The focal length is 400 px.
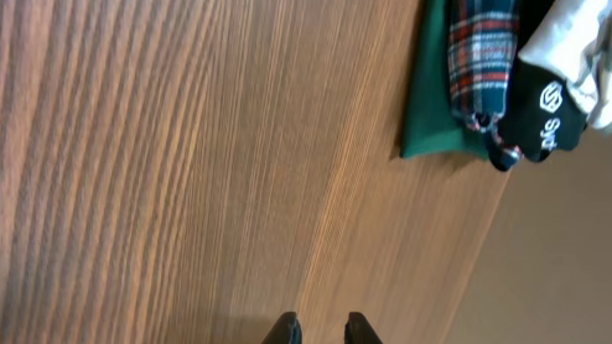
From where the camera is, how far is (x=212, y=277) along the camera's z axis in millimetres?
283

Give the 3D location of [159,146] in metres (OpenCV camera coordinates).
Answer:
(-0.081, -0.014, 0.227)

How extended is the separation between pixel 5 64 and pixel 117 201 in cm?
8.0

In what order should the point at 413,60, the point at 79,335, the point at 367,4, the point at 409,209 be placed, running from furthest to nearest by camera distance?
the point at 409,209 > the point at 413,60 > the point at 367,4 > the point at 79,335

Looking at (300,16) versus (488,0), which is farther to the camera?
(488,0)

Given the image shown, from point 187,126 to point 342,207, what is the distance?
16.2 centimetres

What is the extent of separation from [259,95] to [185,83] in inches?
1.92

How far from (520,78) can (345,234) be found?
0.194m

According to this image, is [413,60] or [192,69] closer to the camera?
[192,69]

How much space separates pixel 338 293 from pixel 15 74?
312mm

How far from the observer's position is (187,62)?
221mm

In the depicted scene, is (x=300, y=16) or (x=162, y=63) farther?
(x=300, y=16)

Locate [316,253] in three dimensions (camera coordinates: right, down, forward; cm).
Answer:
(1.0, 7.1, 34.7)

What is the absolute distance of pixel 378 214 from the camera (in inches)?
15.26

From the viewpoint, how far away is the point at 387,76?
32.7 centimetres

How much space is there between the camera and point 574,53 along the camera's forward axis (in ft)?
0.923

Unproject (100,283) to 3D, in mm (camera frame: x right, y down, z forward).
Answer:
(-117, 64, 232)

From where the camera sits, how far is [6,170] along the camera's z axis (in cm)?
18.6

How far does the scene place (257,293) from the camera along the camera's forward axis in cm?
31.8

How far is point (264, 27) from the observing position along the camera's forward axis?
243mm

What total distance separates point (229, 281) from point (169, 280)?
0.048m

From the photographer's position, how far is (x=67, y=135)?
0.643 ft

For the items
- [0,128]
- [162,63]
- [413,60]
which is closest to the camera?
[0,128]
